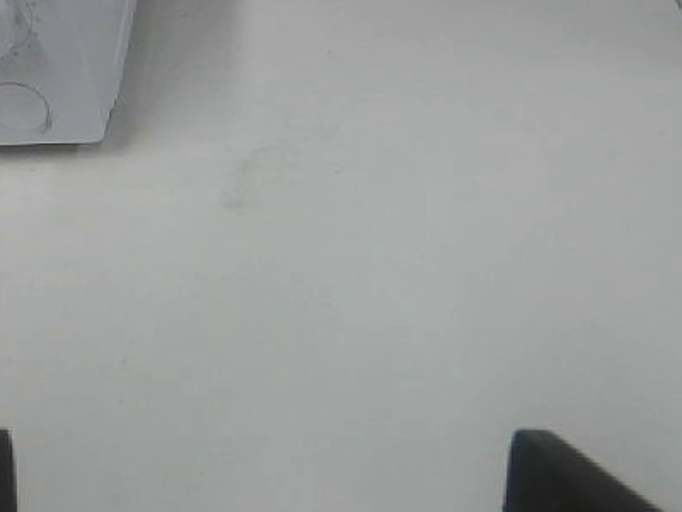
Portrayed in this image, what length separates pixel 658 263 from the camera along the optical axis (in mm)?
472

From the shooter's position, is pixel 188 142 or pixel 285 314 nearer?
pixel 285 314

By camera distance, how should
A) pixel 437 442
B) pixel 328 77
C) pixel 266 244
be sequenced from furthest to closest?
pixel 328 77, pixel 266 244, pixel 437 442

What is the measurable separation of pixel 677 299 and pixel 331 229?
0.183 metres

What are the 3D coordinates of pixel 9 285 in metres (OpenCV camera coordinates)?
(-0.182, 0.016, 0.455)

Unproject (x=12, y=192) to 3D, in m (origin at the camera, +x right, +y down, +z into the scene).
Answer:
(-0.200, -0.039, 0.505)

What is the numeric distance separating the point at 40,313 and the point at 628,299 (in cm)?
30.7

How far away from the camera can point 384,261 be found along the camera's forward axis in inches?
18.46

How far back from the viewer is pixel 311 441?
394mm

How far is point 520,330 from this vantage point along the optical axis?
44.0cm

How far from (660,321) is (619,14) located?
281 mm

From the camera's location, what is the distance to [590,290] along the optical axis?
458 mm

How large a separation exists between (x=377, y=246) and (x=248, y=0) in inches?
10.50

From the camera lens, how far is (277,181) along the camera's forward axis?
512 millimetres

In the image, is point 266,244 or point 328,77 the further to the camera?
point 328,77

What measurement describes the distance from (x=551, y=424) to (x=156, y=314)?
0.665 ft

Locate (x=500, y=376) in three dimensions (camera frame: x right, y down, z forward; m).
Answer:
(0.076, 0.058, 0.421)

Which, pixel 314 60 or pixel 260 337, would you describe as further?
pixel 314 60

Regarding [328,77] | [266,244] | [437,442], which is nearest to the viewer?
[437,442]

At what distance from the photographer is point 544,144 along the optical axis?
21.16 inches

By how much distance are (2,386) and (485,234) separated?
269 mm

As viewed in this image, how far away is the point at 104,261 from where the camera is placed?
0.467 meters

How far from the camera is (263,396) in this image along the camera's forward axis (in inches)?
16.14
